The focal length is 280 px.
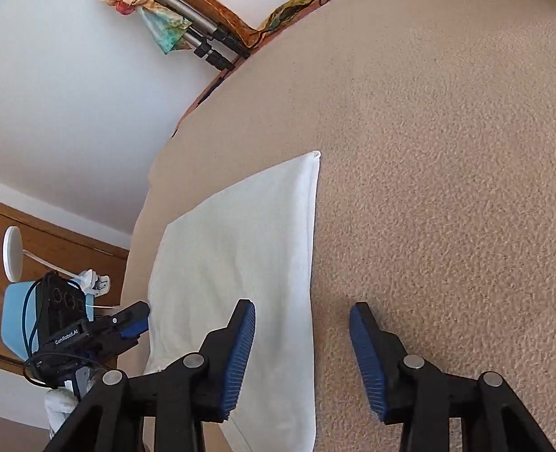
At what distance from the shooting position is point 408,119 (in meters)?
0.130

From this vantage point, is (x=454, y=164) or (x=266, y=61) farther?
(x=266, y=61)

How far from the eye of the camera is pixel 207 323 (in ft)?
0.574

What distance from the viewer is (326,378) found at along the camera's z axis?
116 millimetres

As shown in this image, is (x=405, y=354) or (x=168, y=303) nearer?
(x=405, y=354)

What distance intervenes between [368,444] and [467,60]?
0.205m

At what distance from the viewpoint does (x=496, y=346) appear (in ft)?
0.227

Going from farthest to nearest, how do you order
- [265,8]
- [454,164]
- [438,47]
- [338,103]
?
[265,8]
[338,103]
[438,47]
[454,164]

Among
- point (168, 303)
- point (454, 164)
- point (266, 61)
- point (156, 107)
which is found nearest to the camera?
point (454, 164)

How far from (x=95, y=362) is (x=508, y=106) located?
1.419ft

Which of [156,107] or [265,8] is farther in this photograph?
[156,107]

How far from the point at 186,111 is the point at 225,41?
27.9cm

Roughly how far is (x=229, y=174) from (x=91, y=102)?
61.5 centimetres

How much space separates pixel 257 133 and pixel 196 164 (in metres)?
0.133

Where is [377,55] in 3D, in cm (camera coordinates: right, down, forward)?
(7.0, -12.6, 16.5)

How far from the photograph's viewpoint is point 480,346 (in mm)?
74

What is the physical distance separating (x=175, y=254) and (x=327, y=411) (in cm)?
19.8

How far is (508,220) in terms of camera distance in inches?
3.15

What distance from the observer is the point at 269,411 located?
0.126 metres

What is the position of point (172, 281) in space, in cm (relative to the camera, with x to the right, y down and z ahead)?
(-9.6, 4.9, 23.5)

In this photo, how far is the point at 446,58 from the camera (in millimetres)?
121

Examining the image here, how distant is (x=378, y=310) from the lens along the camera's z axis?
0.363 feet

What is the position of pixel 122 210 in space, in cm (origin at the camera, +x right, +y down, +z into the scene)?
(-78.5, -8.2, 123.4)
